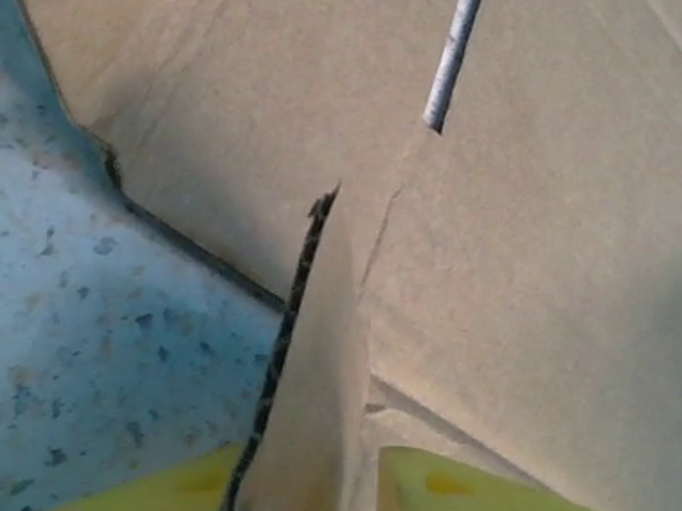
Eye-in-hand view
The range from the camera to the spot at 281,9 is 5 in.
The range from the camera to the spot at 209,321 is 4 in.
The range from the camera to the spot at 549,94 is 7 in.
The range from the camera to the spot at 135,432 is 4 in.
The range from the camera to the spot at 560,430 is 6 in.
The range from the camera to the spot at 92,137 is 4 in.
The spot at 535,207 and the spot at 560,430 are 2 in apart.
